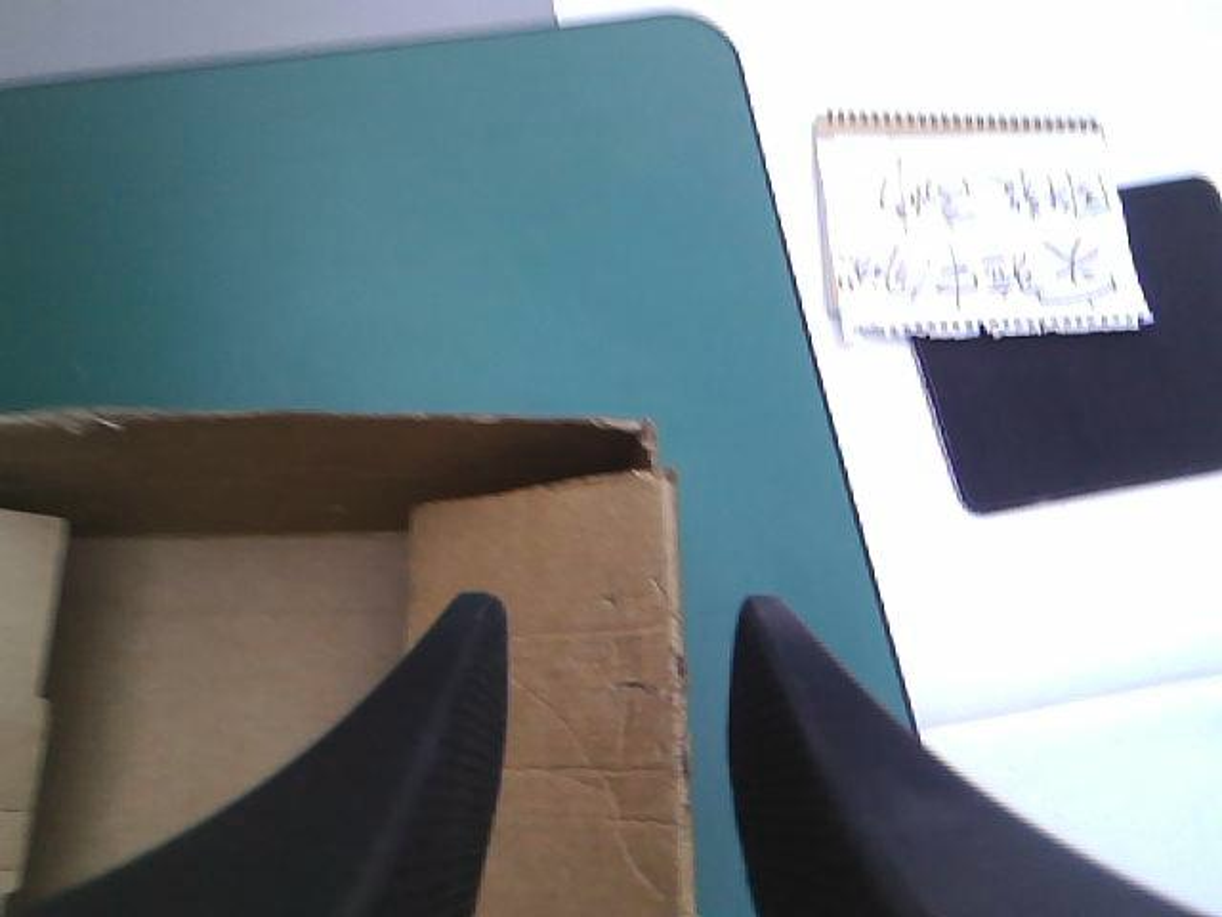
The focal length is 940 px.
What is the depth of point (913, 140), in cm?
48.1
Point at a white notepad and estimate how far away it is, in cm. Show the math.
Location: (974, 230)
Opposite edges: (820, 227), (1121, 215)
Size in pixels = sqrt((1121 - 820)^2 + (227 - 215)^2) = 301 px
Physical size ≈ 15.1 cm
Depth = focal length * physical size / size in pixels = 940 * 15.1 / 301 = 47.2 cm
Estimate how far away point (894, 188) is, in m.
0.47
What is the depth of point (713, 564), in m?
0.39
